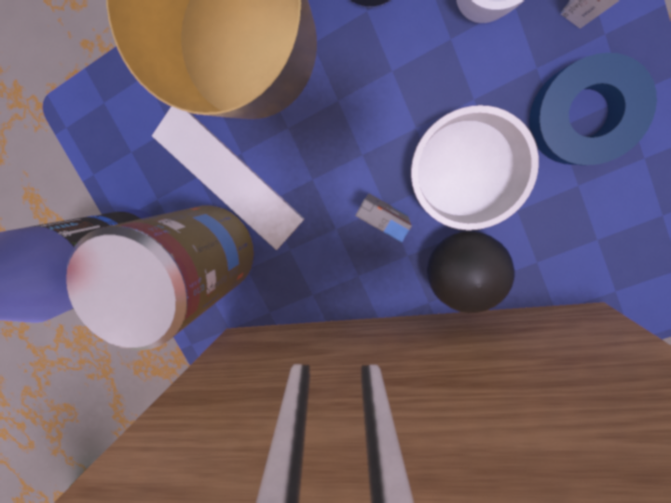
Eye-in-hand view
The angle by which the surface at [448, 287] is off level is 39°.
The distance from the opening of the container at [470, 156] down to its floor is 3cm.
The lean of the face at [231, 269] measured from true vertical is 0°.
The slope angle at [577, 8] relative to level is 90°.
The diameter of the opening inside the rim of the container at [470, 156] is 7cm.
